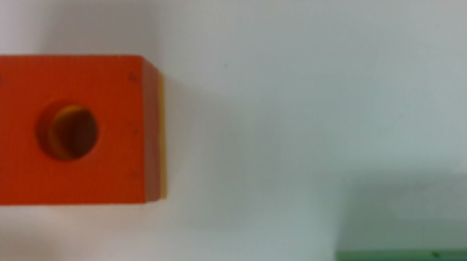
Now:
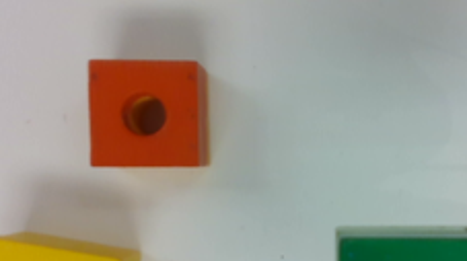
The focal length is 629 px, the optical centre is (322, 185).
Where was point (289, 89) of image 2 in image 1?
[272, 96]
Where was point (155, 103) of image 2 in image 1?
[87, 115]
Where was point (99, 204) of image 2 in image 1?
[15, 253]
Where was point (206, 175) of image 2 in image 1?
[161, 211]
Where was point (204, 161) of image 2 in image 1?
[157, 193]
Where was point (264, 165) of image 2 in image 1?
[239, 198]
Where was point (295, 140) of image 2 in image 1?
[280, 164]
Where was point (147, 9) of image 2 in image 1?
out of view
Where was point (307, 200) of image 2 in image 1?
[297, 244]
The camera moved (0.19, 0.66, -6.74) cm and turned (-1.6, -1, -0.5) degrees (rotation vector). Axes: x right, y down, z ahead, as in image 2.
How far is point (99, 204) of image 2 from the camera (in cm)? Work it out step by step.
Match in image 1: (15, 253)
Lens distortion: small
Without the rotation = (15, 253) rotated by (1.6, 1, 0.5) degrees = (29, 232)
Parallax in x = 29 - 99 = -70 px
Pixels from centre = 29 - 322 = -293 px
Depth = (focal length * move right - pixels from centre * move ahead) / parallax = (629 * 0.19 - (-293) * (-6.74)) / (-70) = (119.51 - 1974.82) / (-70) = -1855.31 / (-70) = 26.5 cm
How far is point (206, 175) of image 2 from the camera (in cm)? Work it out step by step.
Match in image 1: (161, 211)
Lens distortion: small
Without the rotation = (161, 211) rotated by (1.6, 1, 0.5) degrees = (173, 192)
Parallax in x = 173 - 206 = -33 px
Pixels from centre = 173 - 322 = -149 px
Depth = (focal length * move right - pixels from centre * move ahead) / parallax = (629 * 0.19 - (-149) * (-6.74)) / (-33) = (119.51 - 1004.26) / (-33) = -884.75 / (-33) = 26.8 cm
